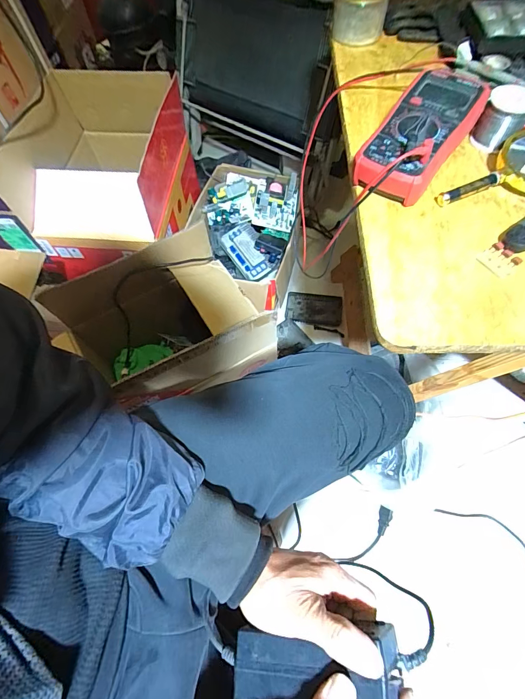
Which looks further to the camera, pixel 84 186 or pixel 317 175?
pixel 317 175

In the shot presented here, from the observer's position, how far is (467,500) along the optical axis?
752 mm

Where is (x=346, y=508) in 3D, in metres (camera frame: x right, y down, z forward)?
(0.188, 0.353, 0.743)

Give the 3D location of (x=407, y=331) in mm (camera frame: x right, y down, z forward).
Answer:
(140, -16, 331)

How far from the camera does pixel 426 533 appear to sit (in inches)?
27.65

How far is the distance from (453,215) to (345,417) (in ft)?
0.88

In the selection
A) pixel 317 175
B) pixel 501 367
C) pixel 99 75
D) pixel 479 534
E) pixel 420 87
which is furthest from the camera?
pixel 317 175

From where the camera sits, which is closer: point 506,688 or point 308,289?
point 506,688

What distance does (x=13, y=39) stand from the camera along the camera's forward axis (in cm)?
73.7

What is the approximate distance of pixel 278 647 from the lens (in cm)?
26.4

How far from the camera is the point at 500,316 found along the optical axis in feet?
1.09

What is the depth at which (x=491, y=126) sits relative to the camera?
1.445ft

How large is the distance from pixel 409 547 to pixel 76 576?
25.86 inches

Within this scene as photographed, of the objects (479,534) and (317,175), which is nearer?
(479,534)

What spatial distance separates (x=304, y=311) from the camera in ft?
3.30

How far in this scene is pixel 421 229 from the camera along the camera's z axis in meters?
0.40

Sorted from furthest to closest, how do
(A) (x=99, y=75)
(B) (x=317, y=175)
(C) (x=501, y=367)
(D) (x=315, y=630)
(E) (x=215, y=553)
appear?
(B) (x=317, y=175)
(A) (x=99, y=75)
(C) (x=501, y=367)
(E) (x=215, y=553)
(D) (x=315, y=630)

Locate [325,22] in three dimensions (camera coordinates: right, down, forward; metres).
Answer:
(0.139, -0.713, 0.805)

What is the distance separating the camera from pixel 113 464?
29.7 centimetres

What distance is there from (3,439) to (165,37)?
1.22 meters

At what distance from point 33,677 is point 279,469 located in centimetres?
23.7

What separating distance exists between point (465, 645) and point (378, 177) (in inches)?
32.64

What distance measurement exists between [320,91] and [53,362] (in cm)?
91.9
